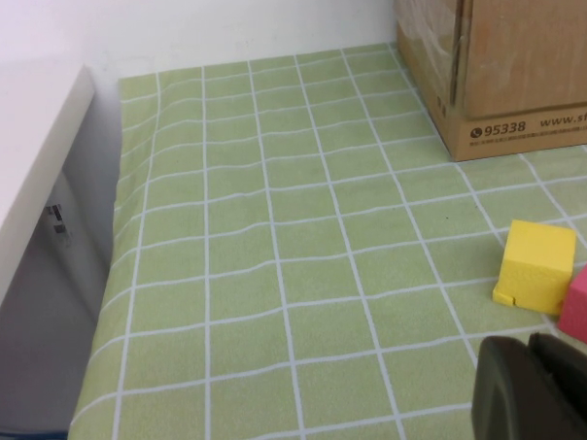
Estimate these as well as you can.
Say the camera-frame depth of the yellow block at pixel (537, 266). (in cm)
approximately 32.7 centimetres
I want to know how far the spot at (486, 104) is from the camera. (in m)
approximately 0.424 metres
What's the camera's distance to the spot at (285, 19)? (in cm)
approximately 61.0 centimetres
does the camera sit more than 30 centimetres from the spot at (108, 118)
yes
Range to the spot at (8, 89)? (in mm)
approximately 605 millimetres
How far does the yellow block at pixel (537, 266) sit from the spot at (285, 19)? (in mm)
approximately 393 millimetres
